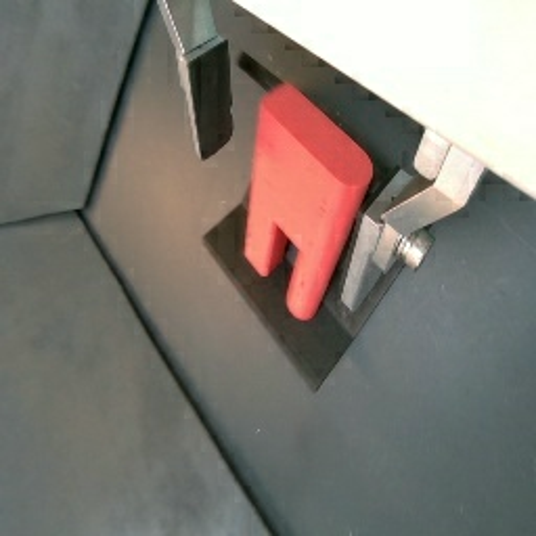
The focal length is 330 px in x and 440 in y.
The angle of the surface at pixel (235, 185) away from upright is 90°.
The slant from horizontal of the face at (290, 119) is 50°.
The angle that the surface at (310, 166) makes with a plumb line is 55°.
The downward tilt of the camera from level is 60°.
